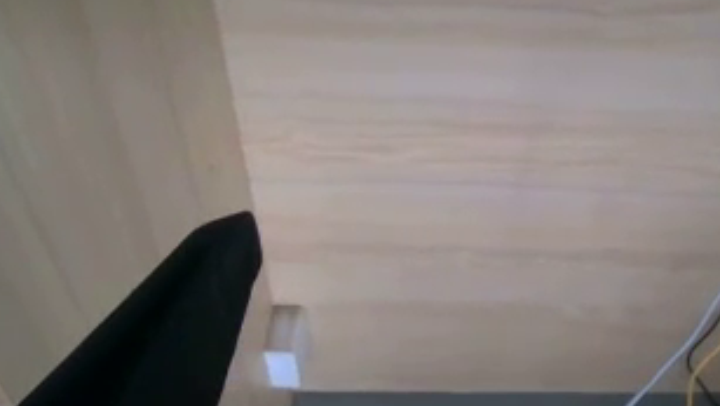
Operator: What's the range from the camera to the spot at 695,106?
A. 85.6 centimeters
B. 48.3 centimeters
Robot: A. 85.6 centimeters
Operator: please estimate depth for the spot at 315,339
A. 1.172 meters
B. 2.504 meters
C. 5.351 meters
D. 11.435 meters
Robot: A. 1.172 meters
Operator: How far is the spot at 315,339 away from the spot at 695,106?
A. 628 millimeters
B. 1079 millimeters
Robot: A. 628 millimeters
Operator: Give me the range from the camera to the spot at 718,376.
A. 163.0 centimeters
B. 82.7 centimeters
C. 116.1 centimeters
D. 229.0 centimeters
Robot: C. 116.1 centimeters
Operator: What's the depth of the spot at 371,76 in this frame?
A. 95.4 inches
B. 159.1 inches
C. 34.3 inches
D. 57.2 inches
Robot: C. 34.3 inches
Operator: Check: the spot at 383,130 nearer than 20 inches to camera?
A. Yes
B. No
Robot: B. No
